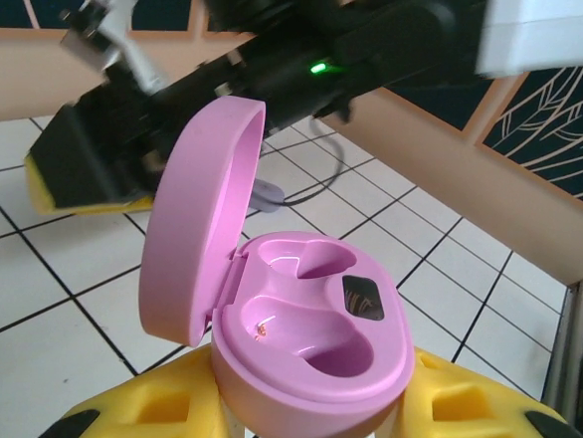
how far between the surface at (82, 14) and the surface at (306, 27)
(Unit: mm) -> Best guess: 138 mm.
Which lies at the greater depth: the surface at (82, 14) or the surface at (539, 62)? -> Farther: the surface at (82, 14)
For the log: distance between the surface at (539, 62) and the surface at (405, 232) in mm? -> Looks like 420 mm.
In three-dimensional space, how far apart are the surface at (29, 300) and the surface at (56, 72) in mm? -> They're about 346 mm apart.
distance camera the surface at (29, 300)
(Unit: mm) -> 341 mm.
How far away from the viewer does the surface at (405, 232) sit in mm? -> The camera is 608 mm from the surface at (405, 232).
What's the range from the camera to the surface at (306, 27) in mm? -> It's about 219 mm away.
